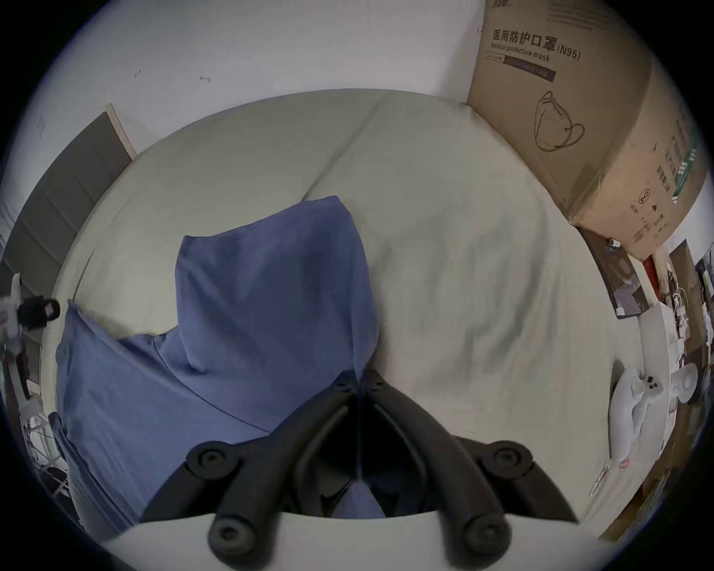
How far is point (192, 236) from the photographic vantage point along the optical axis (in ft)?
0.59

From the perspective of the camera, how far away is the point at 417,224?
0.18m

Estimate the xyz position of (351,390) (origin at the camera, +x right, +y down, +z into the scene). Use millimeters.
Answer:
(-2, 45, 84)

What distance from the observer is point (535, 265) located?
166 millimetres

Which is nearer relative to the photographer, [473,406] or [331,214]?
[473,406]

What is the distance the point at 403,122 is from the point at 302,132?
190 millimetres

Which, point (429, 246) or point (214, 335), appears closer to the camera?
point (214, 335)

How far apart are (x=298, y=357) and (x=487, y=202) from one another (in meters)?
0.25

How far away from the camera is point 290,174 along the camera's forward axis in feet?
0.74

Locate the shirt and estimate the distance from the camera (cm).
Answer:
(250, 289), 15.5 cm

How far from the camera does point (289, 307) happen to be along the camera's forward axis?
0.15 m

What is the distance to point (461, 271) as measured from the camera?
6.36 inches

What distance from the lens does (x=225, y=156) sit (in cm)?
27.1

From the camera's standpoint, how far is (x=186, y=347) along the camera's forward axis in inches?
5.15

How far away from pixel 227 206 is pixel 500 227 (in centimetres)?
30.6

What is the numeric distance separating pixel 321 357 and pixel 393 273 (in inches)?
3.20

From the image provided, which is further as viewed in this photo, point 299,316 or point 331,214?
point 331,214

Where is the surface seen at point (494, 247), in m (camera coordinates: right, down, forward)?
(0.133, -0.037, 0.174)
